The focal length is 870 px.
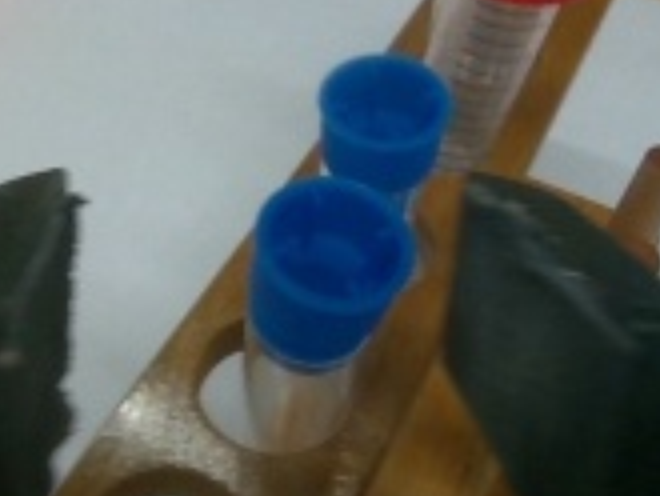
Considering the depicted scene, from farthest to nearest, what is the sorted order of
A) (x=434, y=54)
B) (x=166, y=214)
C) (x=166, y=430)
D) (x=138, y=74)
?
(x=138, y=74)
(x=166, y=214)
(x=434, y=54)
(x=166, y=430)

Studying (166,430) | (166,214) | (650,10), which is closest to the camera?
(166,430)

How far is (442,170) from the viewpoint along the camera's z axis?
15.8cm

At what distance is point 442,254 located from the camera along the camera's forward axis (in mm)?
132

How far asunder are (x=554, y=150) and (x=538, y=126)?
0.128 meters

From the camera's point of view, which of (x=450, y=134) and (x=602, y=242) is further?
(x=450, y=134)

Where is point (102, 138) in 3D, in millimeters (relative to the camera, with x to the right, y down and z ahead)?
(-74, -36, 275)

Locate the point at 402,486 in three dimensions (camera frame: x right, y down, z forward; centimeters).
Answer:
(1.4, 5.0, 19.3)

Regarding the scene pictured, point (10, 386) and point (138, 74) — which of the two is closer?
point (10, 386)

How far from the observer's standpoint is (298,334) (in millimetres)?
76

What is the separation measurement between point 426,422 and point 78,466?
0.106m

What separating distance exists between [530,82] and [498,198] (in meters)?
0.086

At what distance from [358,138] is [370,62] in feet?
0.051

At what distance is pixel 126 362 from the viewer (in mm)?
223

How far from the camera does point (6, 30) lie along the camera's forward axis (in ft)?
1.009

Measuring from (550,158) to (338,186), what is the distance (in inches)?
8.77

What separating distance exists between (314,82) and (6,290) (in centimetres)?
23.7

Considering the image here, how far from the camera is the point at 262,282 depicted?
0.242 feet

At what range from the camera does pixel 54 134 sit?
10.76 inches

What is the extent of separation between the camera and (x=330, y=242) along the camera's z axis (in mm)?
80

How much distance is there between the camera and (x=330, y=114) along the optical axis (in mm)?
102

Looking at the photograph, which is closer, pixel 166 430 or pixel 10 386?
pixel 10 386

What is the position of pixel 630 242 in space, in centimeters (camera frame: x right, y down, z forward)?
(5.8, -0.2, 18.6)
